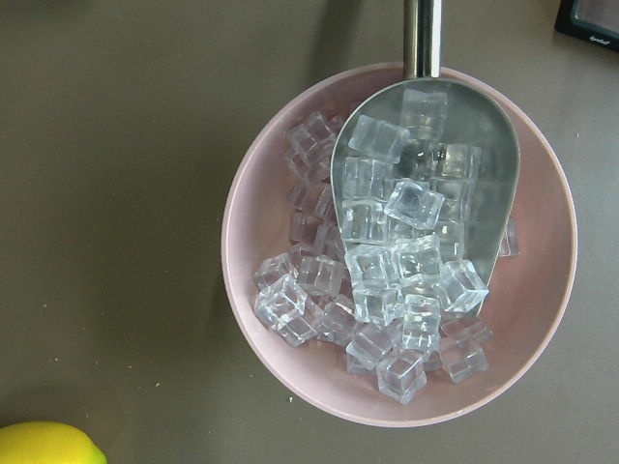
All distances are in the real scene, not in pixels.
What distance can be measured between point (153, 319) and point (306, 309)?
125mm

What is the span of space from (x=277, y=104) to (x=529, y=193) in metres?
0.185

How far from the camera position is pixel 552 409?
36.2cm

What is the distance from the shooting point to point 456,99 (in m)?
0.242

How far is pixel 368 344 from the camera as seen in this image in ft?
0.884

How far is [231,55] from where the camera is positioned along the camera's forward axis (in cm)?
33.0

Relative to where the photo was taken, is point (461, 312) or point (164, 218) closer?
point (461, 312)

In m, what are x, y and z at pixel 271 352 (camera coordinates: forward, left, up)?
(0.252, 0.022, -0.069)

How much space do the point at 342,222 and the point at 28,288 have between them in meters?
0.234

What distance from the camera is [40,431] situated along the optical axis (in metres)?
0.305

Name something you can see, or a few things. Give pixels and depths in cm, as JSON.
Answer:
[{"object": "pink ice bowl", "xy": [291, 207], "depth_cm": 31.7}]

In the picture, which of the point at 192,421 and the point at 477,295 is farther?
the point at 192,421

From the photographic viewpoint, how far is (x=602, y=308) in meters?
0.365

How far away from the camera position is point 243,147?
0.332 metres

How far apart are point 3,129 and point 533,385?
1.460ft

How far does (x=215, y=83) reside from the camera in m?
0.329

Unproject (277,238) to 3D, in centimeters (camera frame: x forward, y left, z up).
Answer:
(31.3, 2.4, -0.5)

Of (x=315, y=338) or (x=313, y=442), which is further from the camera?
(x=313, y=442)
